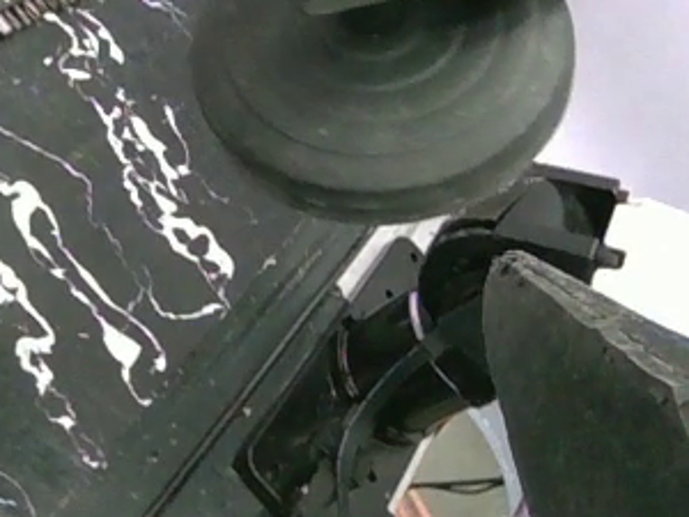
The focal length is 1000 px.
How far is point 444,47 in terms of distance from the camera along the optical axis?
10.47 inches

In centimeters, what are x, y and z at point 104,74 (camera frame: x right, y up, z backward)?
(-12.2, 9.3, -48.8)

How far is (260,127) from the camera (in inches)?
10.57

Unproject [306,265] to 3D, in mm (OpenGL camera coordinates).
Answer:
(-22, -3, -528)

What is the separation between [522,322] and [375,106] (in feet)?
0.439

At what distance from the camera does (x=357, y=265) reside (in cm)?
56.1

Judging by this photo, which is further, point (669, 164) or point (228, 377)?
point (669, 164)

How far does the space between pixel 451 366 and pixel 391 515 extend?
0.297 feet

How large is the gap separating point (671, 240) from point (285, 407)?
18.0 centimetres

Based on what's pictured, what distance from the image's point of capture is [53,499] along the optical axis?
370 mm

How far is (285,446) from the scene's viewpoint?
454mm

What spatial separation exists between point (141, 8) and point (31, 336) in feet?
0.723

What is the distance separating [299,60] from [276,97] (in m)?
0.012

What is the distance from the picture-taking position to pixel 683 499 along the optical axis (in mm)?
98

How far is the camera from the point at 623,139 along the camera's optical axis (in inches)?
27.78

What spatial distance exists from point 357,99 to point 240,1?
0.045m

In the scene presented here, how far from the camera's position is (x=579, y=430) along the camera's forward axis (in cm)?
12.2

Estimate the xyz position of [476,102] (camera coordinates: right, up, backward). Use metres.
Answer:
(0.034, 0.041, -0.264)

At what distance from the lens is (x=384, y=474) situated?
0.484 m
